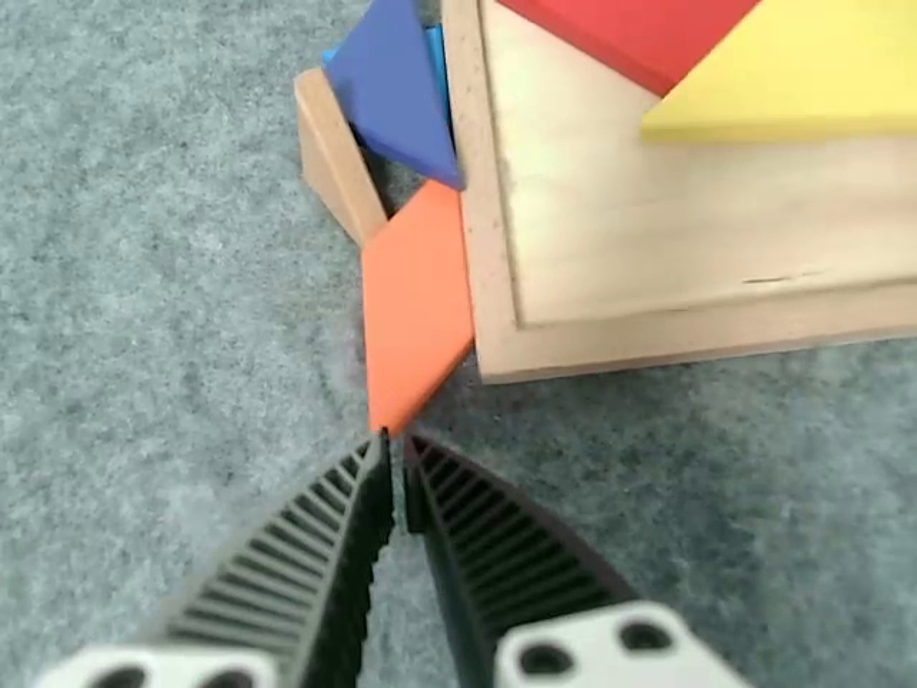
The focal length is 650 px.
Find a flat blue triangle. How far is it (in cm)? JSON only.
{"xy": [391, 92], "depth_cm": 15.0}
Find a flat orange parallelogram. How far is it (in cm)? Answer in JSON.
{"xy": [416, 308], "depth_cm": 13.9}
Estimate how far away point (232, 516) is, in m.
0.14
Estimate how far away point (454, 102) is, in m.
0.15
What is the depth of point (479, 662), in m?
0.08
